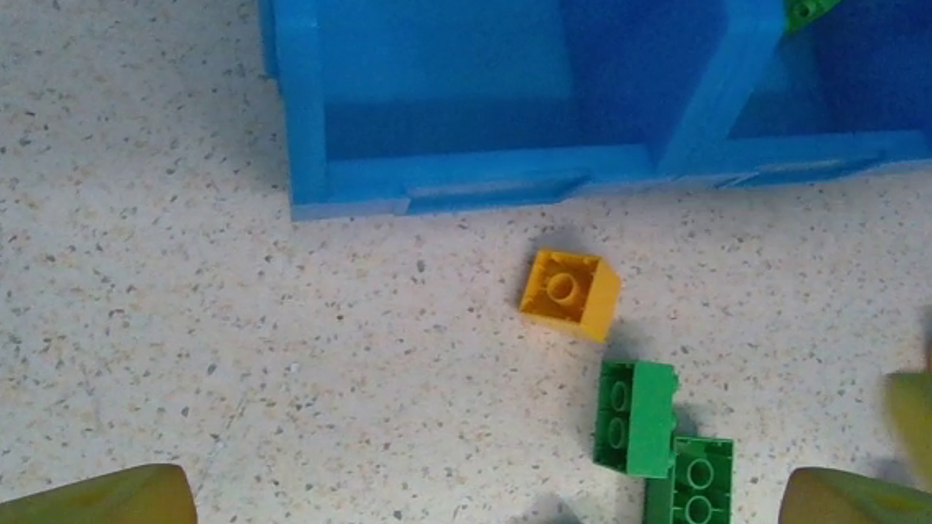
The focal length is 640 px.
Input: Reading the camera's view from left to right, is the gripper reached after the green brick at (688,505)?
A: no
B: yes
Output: A: no
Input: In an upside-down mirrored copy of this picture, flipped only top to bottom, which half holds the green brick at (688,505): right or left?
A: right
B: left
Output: A: right
